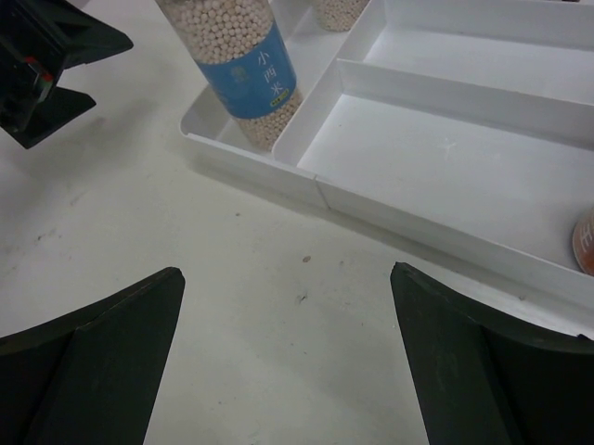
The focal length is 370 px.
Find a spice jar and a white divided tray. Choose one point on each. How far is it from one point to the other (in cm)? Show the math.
Spice jar: pixel (232, 37), depth ≈ 21.3 cm
White divided tray: pixel (442, 127), depth ≈ 26.1 cm
Difference in the image plane ≈ 14.7 cm
Depth difference = 26.1 - 21.3 = 4.8 cm
Total distance = √(difference in the image plane² + depth difference²) = √(14.7² + 4.8²) = 15.5 cm
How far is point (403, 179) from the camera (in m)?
0.253
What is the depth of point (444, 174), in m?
0.245
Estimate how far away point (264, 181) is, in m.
0.273
